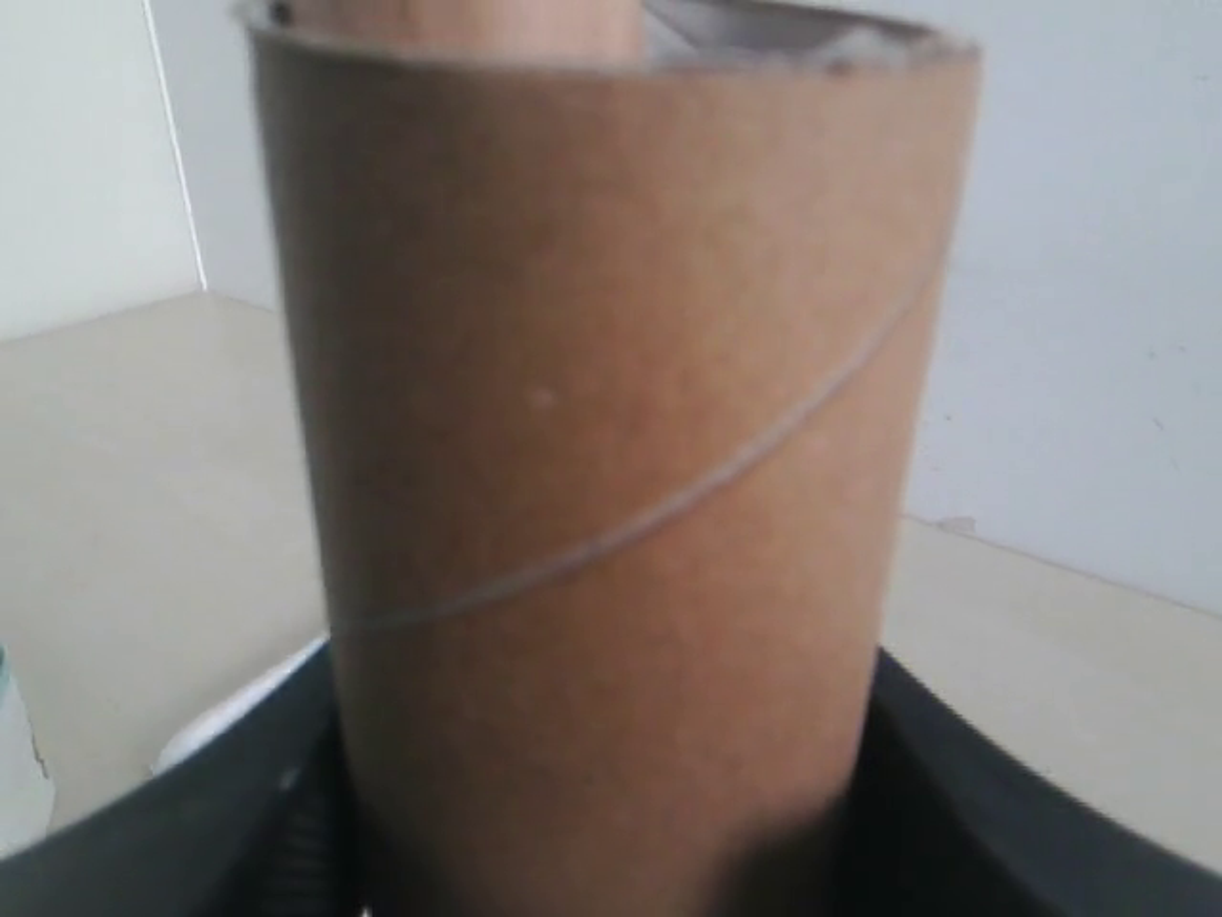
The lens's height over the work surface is 28.8 cm.
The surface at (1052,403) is 8.8 cm above the work surface.
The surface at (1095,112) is 22.8 cm above the work surface.
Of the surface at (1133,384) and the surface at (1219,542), the surface at (1219,542) is lower.
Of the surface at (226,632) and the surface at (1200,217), the surface at (1200,217) is higher.
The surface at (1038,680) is 0.0 cm above the work surface.
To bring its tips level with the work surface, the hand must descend 21.0 cm.
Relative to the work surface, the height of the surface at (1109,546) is 1.9 cm.
